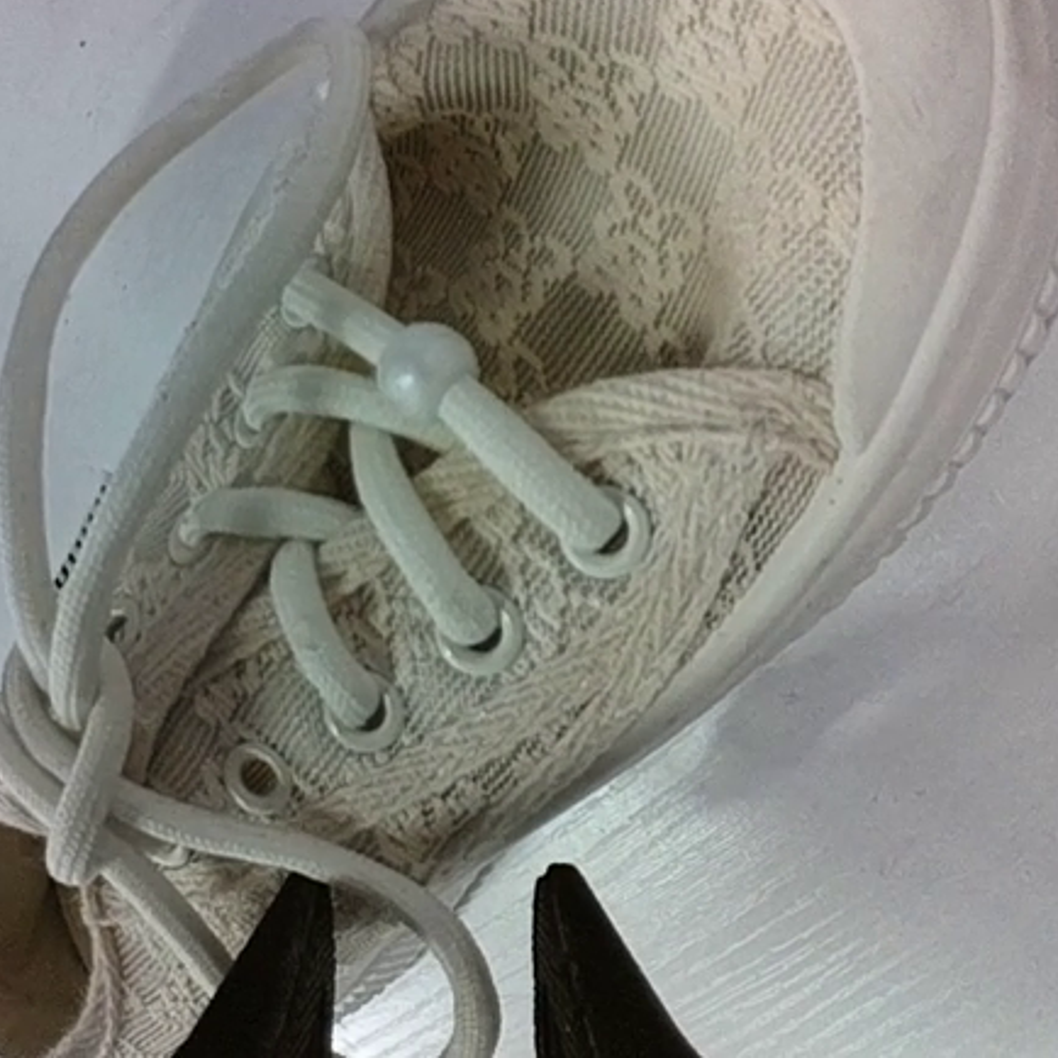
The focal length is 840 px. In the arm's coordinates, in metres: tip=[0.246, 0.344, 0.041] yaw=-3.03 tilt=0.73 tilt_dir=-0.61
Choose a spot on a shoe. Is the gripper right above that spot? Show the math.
Shoe: at (705, 174)
Spot straight below the gripper: (455, 895)
Gap right in the picture ≈ 0.030 m
Gap up in the picture ≈ 0.081 m
Picture right, in the arm's axes = (cos(yaw), sin(yaw)) = (cos(-3.03), sin(-3.03)) = (-0.994, -0.111)
Picture up, in the arm's axes = (-sin(yaw), cos(yaw)) = (0.111, -0.994)
Move = gap right × picture right + gap up × picture up = 0.030 × (-0.994, -0.111) + 0.081 × (0.111, -0.994) = (-0.021, -0.084) m
New position = tip + move = (0.246, 0.344) + (-0.021, -0.084) = (0.225, 0.260) m
Length of the move = √((-0.021)² + (-0.084)²) = 0.087 m
Lined up (within 0.02 m)? 0.087 ≥ 0.02, so no
